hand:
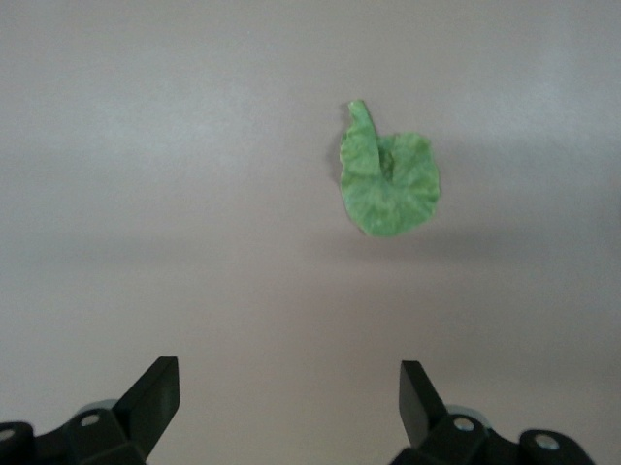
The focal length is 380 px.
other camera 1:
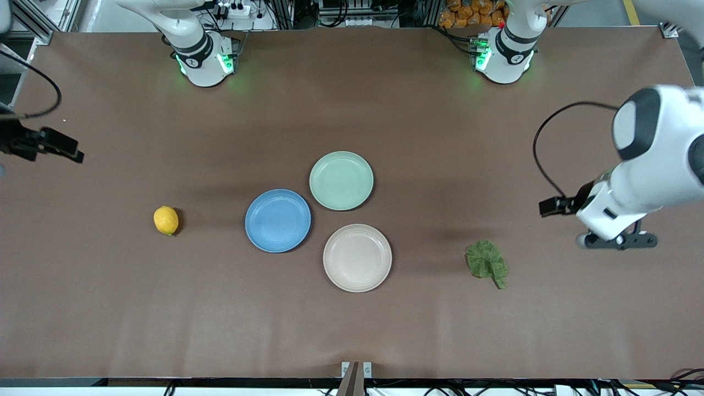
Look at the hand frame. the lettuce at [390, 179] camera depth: 40.7 cm.
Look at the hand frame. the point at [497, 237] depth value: 42.2 cm.
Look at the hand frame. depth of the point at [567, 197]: 40.8 cm.
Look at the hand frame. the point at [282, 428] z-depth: 49.0 cm.
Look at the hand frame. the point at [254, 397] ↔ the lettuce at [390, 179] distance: 32.0 cm.
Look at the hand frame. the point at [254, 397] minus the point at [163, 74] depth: 9.1 cm.
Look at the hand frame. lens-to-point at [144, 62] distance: 38.6 cm.
